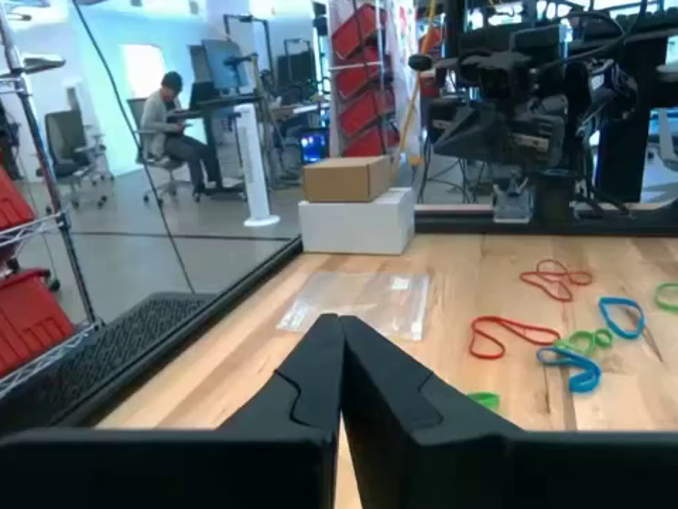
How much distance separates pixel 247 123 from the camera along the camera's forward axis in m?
3.506

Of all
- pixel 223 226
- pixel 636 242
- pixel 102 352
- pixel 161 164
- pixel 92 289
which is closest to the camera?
pixel 636 242

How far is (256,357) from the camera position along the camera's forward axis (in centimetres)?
45.5

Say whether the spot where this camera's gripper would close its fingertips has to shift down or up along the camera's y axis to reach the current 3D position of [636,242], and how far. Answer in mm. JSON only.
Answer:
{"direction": "up", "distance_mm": 36}

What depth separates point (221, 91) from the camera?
4.204m

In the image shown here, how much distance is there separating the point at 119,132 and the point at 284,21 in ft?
7.083

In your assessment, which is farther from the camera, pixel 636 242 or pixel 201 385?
pixel 636 242

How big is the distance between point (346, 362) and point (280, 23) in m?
5.261

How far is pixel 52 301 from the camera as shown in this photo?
1197 mm

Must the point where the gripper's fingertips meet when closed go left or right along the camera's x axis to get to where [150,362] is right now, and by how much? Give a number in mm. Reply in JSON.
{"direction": "left", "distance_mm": 186}

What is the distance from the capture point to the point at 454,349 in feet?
1.439

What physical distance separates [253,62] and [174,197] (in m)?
1.627

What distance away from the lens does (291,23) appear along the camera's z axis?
185.74 inches

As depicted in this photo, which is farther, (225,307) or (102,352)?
(102,352)

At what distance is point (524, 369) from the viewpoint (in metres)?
0.402

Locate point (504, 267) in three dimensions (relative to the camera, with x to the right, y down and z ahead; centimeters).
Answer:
(21.1, 1.7, 60.6)

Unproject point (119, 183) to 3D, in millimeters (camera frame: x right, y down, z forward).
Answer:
(-2483, -806, 4973)

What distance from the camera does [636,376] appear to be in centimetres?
38.1

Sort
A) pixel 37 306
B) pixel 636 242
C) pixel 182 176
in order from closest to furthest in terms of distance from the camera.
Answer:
1. pixel 636 242
2. pixel 37 306
3. pixel 182 176

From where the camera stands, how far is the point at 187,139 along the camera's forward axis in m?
4.241

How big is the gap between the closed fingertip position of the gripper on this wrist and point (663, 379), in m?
0.374

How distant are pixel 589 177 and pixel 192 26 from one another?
511.4 cm

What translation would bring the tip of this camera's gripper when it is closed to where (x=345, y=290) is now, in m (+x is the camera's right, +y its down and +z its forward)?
(0.006, 0.026, 0.475)

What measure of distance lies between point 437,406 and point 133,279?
3172 mm

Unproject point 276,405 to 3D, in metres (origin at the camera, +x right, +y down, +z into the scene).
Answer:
(-0.009, 0.021, 0.063)

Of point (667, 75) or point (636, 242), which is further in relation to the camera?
point (667, 75)

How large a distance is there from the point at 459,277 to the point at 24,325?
3.615 ft
